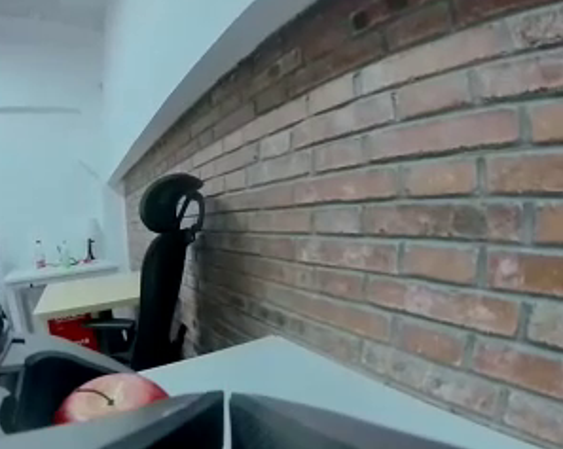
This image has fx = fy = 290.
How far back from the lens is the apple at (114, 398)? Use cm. Approximately 12.7 centimetres
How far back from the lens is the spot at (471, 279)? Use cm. Approximately 34.9 centimetres
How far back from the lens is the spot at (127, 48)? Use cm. Approximately 121.5 centimetres
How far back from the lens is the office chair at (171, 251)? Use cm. Approximately 68.0 centimetres
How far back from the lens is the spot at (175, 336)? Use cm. Approximately 87.0 centimetres
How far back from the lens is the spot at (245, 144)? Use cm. Approximately 74.4 centimetres
